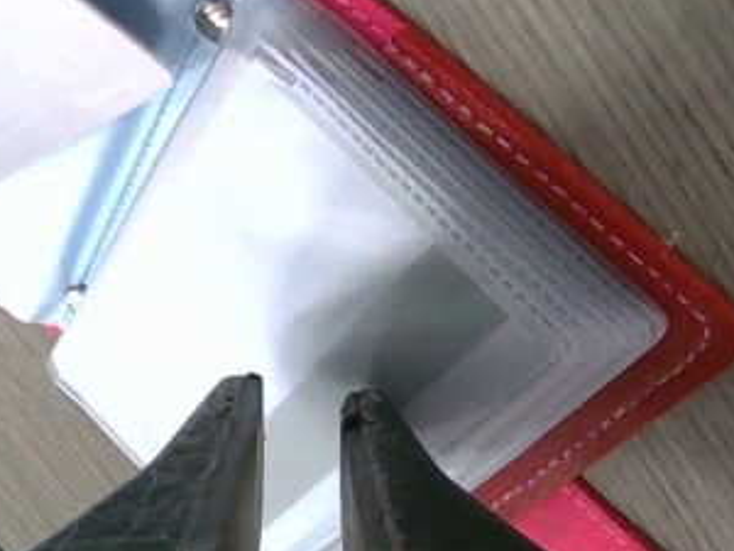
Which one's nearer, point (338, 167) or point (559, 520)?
Point (338, 167)
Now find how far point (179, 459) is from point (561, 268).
2.0 inches
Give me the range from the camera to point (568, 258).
5.1 inches
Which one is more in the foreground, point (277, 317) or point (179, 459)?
Point (179, 459)
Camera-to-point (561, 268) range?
5.0 inches
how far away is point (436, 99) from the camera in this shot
5.1 inches
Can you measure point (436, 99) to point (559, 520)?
2.7 inches
